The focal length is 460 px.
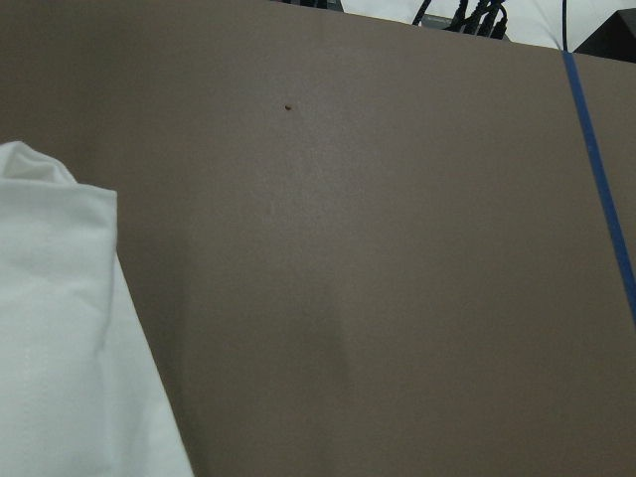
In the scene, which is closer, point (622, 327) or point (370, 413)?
point (370, 413)

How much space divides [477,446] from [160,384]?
0.155 metres

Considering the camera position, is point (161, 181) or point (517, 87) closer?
point (161, 181)

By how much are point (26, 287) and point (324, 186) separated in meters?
0.149

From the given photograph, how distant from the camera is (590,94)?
340 millimetres

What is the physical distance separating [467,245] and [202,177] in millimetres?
154

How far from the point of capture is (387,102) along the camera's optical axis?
28.8 centimetres

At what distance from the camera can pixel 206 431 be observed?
199 mm

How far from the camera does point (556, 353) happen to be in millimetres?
257

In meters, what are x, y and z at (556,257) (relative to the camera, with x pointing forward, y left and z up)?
(0.280, -0.145, -0.013)

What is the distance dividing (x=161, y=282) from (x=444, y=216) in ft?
0.527

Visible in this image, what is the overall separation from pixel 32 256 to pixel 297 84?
168 mm

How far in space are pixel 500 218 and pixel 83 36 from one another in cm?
25.9

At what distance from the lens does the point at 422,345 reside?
0.782 feet

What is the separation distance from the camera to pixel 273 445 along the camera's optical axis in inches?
8.03

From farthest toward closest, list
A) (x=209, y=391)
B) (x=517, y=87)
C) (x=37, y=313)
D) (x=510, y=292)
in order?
(x=517, y=87) → (x=510, y=292) → (x=209, y=391) → (x=37, y=313)

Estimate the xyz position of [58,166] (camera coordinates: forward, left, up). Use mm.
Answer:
(212, 120, 33)

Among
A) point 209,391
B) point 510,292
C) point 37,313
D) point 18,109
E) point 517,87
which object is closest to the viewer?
point 37,313

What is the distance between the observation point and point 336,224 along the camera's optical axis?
25.0 centimetres

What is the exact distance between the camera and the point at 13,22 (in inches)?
9.51

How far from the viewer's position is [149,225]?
0.737 feet

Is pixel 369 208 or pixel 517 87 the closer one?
pixel 369 208

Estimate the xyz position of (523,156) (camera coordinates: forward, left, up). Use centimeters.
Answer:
(30.1, -13.4, 5.3)
